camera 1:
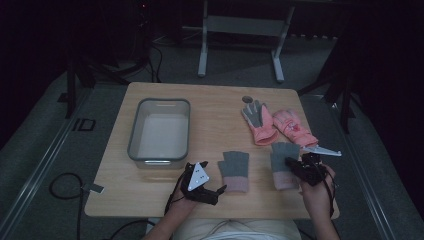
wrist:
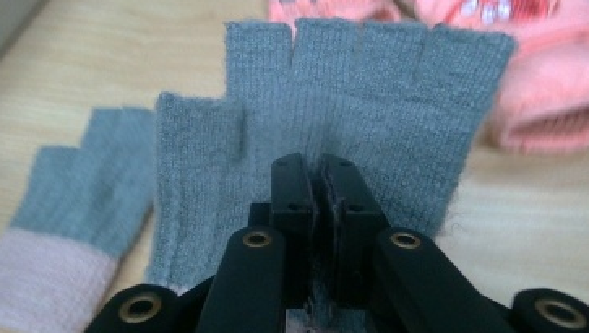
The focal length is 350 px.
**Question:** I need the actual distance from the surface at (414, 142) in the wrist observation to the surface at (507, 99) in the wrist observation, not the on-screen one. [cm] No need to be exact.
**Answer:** 11

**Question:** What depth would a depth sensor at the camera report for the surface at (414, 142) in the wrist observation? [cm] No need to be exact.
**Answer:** 11

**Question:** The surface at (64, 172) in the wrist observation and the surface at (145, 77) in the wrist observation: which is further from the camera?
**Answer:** surface at (145, 77) in the wrist observation

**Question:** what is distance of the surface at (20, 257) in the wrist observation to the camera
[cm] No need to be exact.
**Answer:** 20

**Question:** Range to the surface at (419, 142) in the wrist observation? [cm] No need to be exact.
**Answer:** 11

